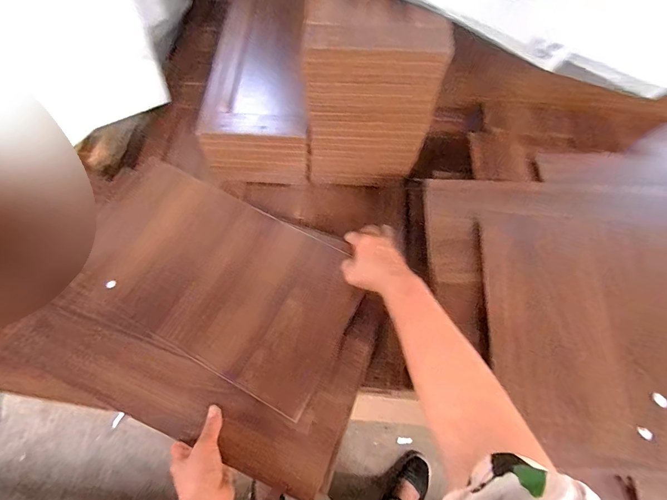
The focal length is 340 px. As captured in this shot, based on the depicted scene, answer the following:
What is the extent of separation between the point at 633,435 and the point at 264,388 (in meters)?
0.420

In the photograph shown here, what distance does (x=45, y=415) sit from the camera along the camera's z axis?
44.41 inches

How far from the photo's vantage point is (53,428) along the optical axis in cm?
113.5

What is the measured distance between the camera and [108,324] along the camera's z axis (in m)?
0.504

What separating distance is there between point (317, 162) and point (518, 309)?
1.189ft

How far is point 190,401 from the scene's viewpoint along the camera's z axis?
18.49 inches

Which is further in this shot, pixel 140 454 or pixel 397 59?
pixel 140 454

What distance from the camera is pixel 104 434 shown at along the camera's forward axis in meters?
1.136

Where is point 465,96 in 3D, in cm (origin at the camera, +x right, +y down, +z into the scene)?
(25.3, -29.4, 65.8)

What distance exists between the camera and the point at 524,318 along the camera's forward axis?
0.396 meters

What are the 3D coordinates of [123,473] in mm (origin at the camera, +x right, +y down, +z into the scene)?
(-682, 728, 1116)

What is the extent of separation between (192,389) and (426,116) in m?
0.492

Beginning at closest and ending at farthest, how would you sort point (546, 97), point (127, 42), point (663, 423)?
point (663, 423), point (127, 42), point (546, 97)

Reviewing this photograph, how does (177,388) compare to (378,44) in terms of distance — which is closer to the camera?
(378,44)

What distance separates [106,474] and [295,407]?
42.54 inches

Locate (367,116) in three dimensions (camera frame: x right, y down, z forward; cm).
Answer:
(4.7, -18.6, 47.5)

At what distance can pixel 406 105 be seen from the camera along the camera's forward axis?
451 mm

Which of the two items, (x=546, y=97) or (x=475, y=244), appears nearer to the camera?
(x=475, y=244)

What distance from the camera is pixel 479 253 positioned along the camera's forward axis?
434 mm

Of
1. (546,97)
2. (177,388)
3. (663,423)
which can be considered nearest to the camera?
(663,423)

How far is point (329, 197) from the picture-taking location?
0.611 metres

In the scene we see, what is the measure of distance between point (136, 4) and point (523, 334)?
29.44 inches

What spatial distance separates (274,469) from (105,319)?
1.057 ft
